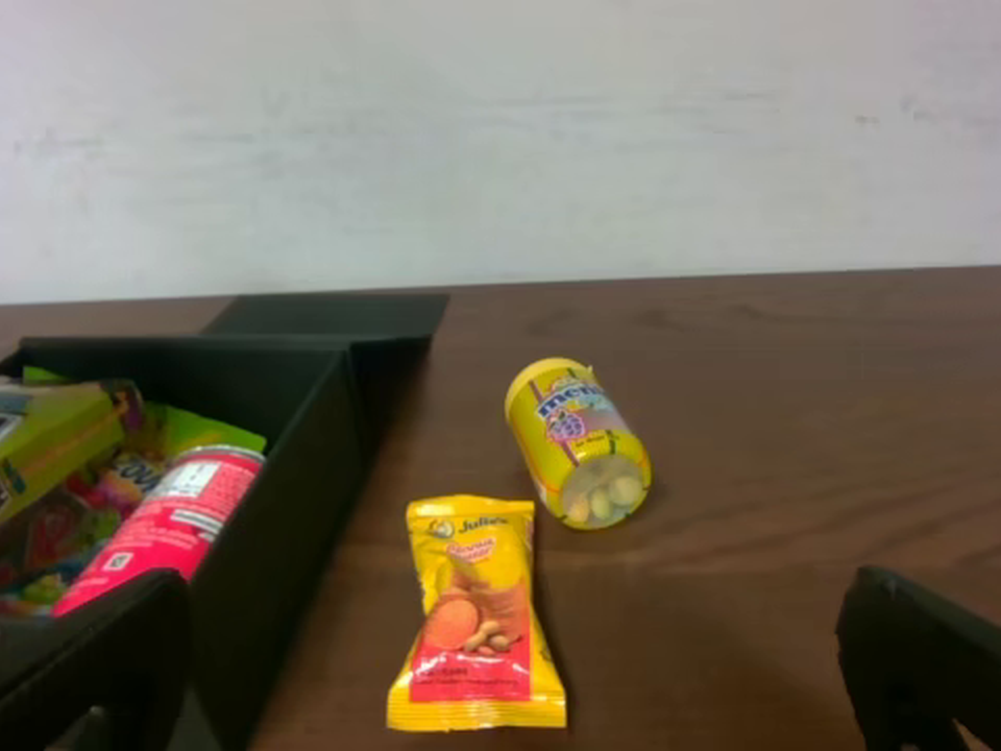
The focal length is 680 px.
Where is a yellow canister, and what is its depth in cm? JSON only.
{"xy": [584, 451], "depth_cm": 31.2}
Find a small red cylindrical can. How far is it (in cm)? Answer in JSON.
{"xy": [167, 533], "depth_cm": 25.8}
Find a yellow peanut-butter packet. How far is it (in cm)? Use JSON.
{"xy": [478, 681], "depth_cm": 24.9}
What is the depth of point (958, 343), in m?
0.483
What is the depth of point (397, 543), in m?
0.343
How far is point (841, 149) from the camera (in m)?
0.548
